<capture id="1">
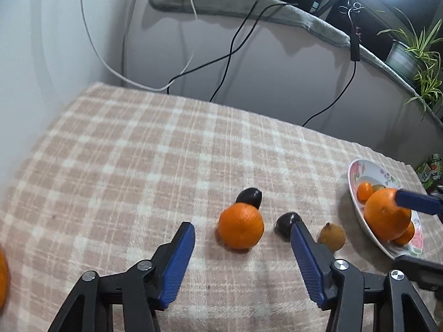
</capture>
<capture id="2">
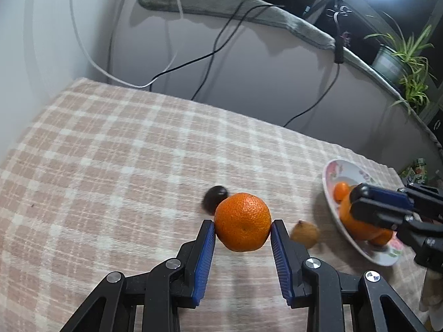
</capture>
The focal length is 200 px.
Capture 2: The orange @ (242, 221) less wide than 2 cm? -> Nope
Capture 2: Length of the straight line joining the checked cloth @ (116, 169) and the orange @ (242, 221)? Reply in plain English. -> 13.9 cm
